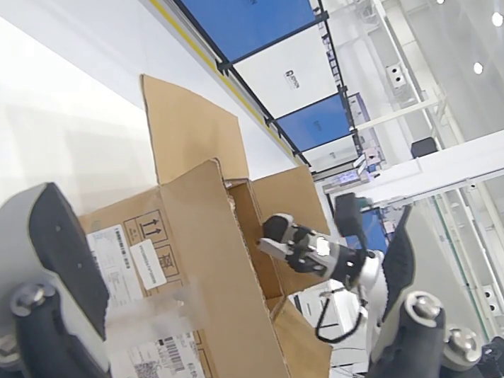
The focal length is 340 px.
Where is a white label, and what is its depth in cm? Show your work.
Position in the image: (149, 269)
Edges: (140, 242), (156, 287)
Apparent size = √((156 - 140)² + (287 - 242)²) = 48 px
Actual size ≈ 4.6 cm
Distance = focal length · actual size / apparent size = 340 · 4.6 / 48 = 32.6 cm
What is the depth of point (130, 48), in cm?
203.0
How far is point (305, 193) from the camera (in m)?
0.632
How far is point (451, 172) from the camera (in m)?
5.097
